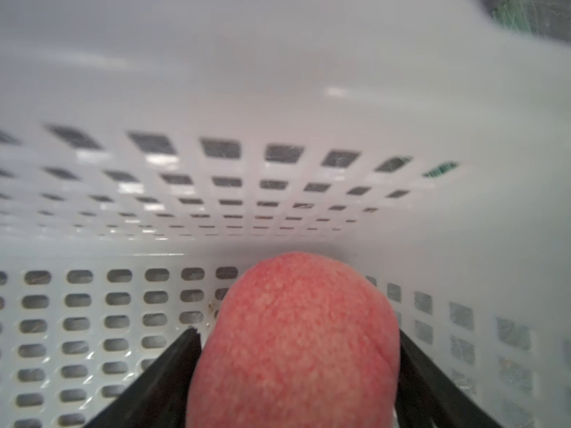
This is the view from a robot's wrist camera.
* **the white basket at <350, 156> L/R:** right
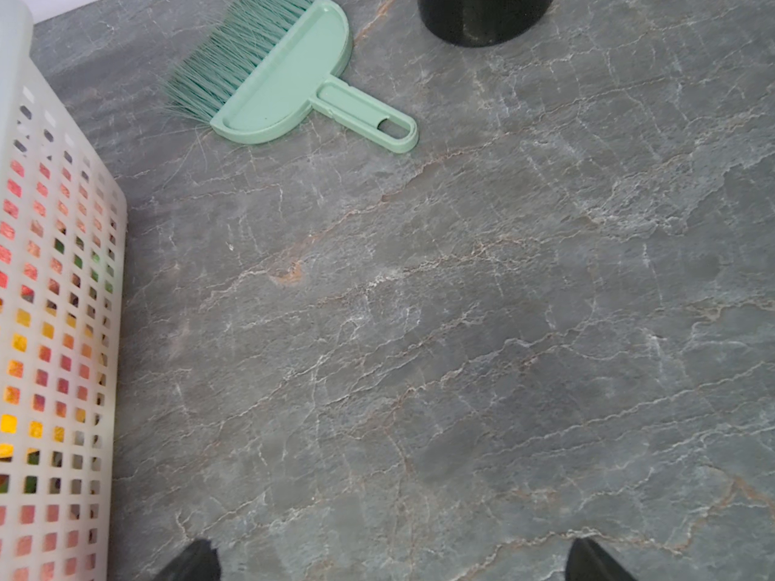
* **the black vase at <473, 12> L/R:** right
